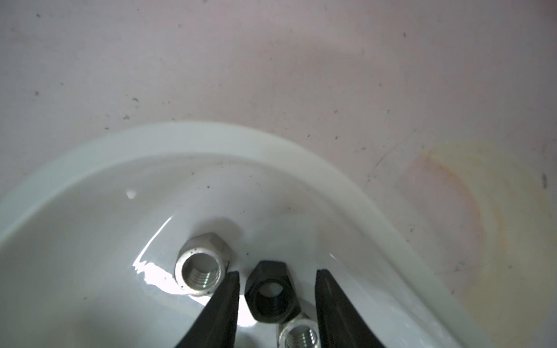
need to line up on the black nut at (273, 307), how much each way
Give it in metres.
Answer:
Just 0.001 m left and 0.013 m down.
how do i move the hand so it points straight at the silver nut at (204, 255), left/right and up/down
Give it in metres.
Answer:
Adjust 0.037 m left and 0.009 m up.
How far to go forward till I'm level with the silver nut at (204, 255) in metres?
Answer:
0.007 m in the pointing direction.
